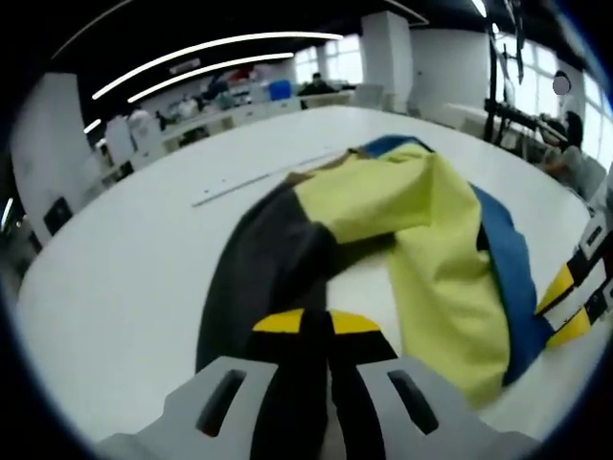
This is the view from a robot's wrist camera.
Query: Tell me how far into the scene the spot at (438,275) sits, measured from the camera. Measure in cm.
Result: 10.2 centimeters
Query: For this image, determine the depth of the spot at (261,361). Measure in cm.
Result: 6.2 centimeters
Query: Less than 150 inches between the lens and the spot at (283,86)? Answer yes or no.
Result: yes
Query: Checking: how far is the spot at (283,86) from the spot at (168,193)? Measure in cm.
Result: 227.7 centimeters
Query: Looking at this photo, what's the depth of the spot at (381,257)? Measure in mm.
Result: 152 millimeters
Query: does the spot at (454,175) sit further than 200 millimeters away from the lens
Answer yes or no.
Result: no
